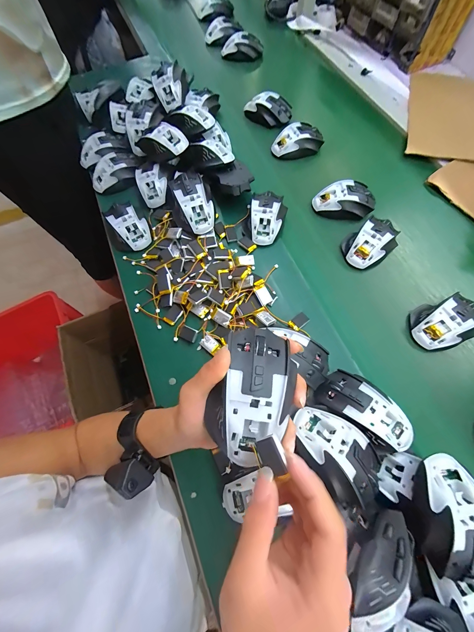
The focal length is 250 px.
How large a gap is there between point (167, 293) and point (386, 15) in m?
0.901

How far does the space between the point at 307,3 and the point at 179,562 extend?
1.299 m

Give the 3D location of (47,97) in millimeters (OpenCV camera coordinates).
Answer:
(-378, -437, 506)

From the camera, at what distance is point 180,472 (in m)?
0.339

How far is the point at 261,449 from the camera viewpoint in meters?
0.185

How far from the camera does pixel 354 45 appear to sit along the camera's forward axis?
74.1cm

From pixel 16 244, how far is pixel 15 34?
52.59 inches

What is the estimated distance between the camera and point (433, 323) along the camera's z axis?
388 millimetres

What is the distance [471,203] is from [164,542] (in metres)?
0.766

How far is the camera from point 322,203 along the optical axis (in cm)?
49.6

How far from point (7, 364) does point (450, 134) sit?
1.565 m

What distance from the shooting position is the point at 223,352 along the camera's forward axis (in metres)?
0.207

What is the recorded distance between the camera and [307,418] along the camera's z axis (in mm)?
304

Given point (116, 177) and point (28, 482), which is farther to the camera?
point (116, 177)

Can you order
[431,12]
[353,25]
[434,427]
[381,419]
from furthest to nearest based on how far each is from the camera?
1. [353,25]
2. [431,12]
3. [434,427]
4. [381,419]

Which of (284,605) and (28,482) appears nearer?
(284,605)

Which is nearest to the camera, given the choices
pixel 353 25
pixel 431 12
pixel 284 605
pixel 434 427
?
pixel 284 605

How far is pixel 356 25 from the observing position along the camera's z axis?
72.6 cm

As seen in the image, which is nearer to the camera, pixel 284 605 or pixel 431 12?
pixel 284 605

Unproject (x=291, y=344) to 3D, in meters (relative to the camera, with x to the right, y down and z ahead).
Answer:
(0.053, 0.028, 0.244)

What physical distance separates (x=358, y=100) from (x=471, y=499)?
3.155 feet

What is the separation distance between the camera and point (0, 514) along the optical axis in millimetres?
200

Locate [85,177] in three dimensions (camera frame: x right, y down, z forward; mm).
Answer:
(-360, -329, 599)
